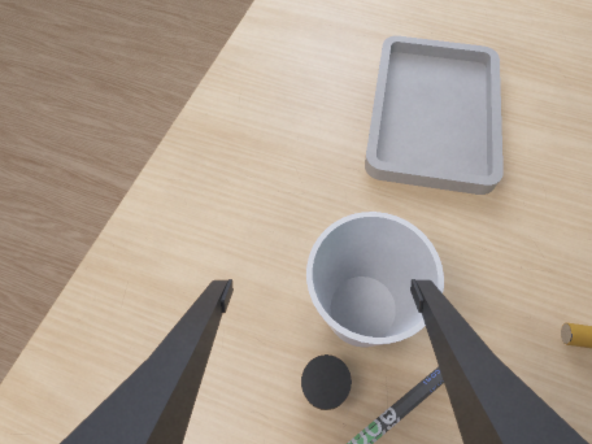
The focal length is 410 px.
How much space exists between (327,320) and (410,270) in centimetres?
7.0

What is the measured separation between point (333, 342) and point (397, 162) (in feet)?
0.495

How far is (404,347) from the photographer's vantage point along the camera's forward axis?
27.3 cm

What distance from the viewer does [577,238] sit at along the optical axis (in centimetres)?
29.7

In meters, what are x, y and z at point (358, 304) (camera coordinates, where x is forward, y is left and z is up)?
(0.284, -0.044, -0.056)

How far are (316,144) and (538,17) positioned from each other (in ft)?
0.911

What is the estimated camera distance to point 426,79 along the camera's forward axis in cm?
36.9

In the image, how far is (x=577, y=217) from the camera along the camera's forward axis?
0.305m

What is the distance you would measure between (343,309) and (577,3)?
411 mm

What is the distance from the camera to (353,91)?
0.372 meters

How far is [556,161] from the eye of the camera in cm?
32.7

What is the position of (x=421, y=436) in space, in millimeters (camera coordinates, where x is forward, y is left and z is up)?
(251, -77, -130)

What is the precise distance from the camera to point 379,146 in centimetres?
34.0

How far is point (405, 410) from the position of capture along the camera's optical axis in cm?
24.9
